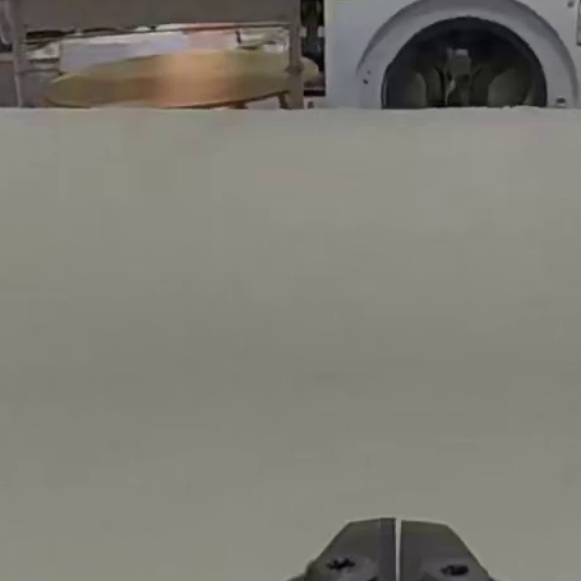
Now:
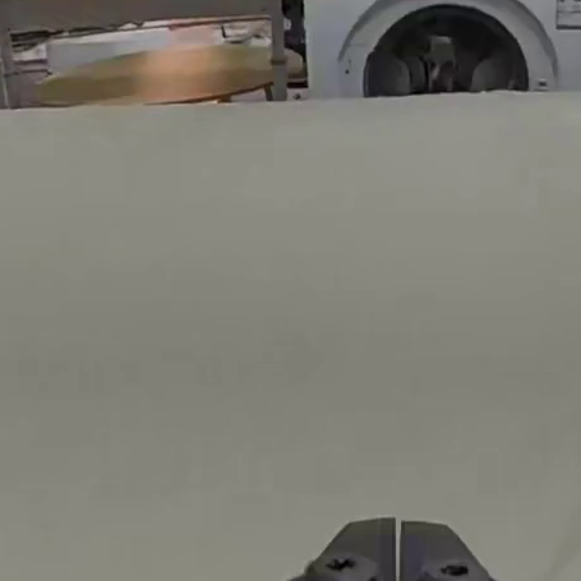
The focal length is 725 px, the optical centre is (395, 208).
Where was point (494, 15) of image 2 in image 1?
[515, 30]
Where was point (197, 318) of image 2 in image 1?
[224, 331]
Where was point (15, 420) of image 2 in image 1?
[37, 432]
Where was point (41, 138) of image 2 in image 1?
[58, 139]
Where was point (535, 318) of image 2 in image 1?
[570, 341]
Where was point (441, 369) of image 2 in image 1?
[477, 391]
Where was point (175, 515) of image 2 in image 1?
[208, 538]
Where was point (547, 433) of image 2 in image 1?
out of view
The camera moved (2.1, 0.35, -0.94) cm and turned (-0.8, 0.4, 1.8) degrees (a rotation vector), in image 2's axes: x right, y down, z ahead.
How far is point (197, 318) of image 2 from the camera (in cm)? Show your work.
In image 1: (224, 331)
Lens distortion: too large to triangulate
Depth by eye ≈ 47.6 cm
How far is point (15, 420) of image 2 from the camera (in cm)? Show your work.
In image 1: (37, 432)
Lens distortion: too large to triangulate
Depth by eye ≈ 36.5 cm
